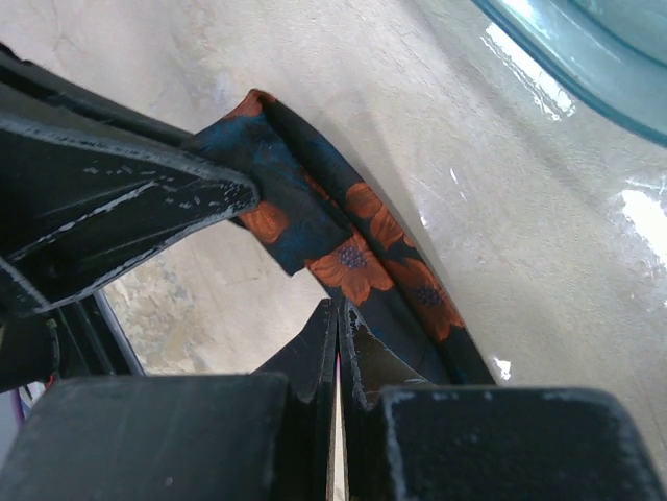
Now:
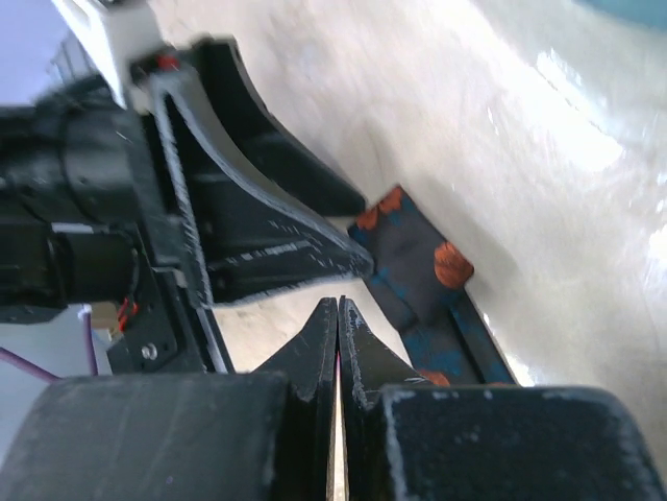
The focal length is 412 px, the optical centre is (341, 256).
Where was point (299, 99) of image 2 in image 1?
hidden
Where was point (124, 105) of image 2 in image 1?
out of view
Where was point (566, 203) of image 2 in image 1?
[548, 283]
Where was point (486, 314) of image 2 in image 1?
hidden
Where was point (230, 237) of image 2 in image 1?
moved
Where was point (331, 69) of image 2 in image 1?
hidden
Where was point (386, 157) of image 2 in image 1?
hidden
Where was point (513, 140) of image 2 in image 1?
[479, 203]
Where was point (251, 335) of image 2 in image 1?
hidden
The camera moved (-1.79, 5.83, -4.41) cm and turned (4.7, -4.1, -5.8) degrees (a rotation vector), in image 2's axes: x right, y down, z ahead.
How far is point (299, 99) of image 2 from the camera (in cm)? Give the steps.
Same point in image 1: hidden, so can't triangulate
Estimated depth ~ 28.8 cm
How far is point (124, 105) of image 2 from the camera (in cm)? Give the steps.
Same point in image 1: out of view, so can't triangulate
Estimated depth ~ 15.0 cm
